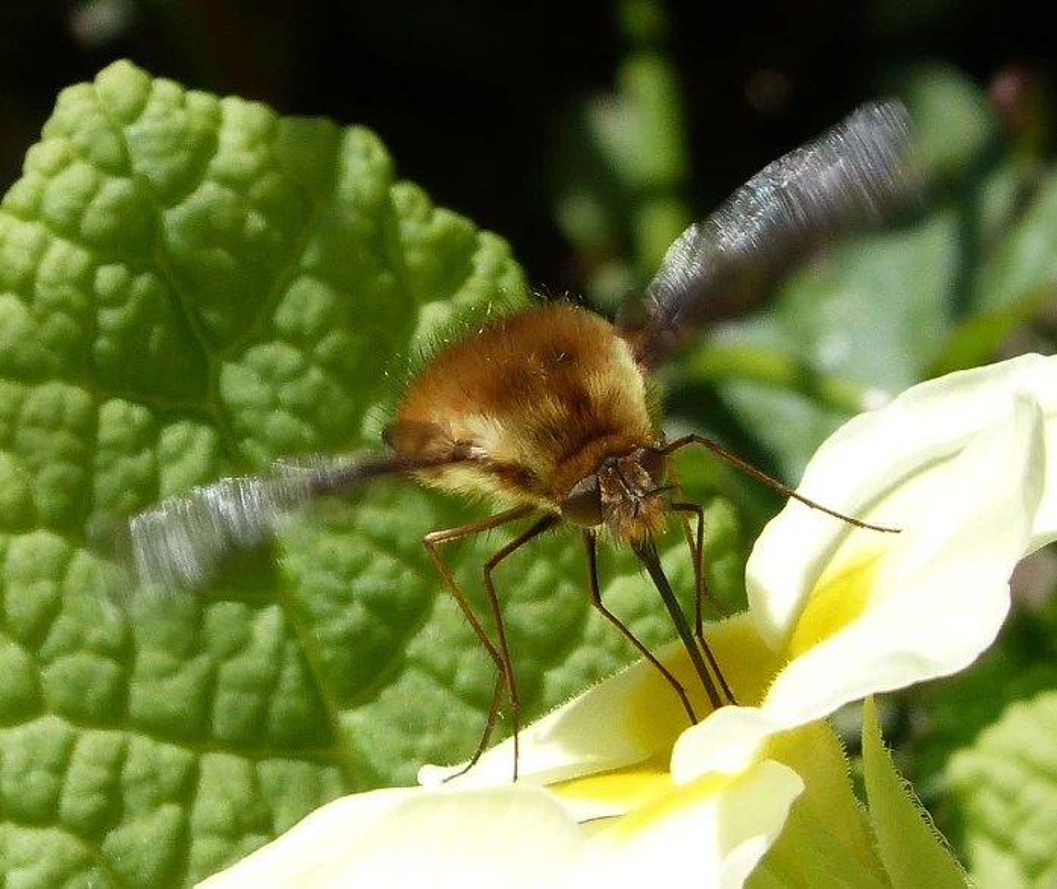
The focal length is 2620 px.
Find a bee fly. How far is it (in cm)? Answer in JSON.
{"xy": [569, 405], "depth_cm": 7.0}
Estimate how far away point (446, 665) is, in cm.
8.1
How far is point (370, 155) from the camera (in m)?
0.082
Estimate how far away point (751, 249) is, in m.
0.075
